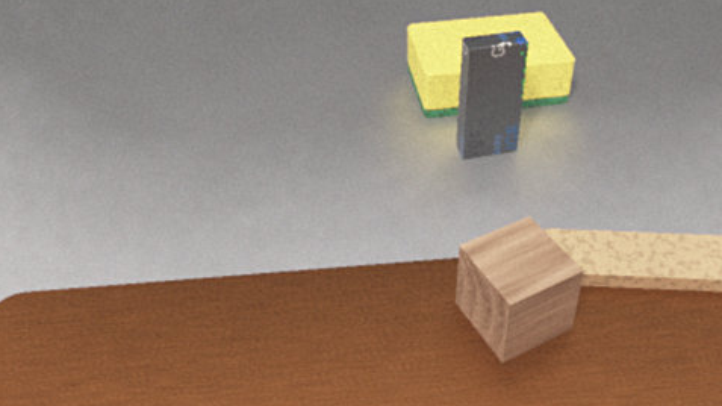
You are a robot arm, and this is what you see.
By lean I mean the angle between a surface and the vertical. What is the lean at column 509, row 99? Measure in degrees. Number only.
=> 0
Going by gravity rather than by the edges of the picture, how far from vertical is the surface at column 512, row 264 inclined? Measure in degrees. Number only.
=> 90
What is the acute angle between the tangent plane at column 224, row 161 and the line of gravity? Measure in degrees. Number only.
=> 90
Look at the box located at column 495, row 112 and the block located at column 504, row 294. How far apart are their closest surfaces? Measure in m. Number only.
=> 0.095
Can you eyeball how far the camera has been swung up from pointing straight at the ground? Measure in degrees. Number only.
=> 47
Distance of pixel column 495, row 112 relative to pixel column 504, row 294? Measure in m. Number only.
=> 0.145
